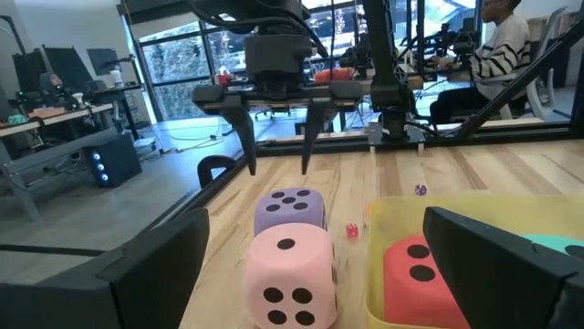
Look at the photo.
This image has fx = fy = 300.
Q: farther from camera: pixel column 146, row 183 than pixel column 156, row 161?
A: No
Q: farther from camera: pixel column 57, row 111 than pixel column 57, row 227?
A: Yes
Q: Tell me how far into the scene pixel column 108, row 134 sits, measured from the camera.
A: 3.51 m
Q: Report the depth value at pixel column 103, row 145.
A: 3.28 m
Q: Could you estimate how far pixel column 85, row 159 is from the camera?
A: 3.33 m
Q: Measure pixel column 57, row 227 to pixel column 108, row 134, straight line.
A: 1.31 m
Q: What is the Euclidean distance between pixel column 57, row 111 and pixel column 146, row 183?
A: 1.19 m
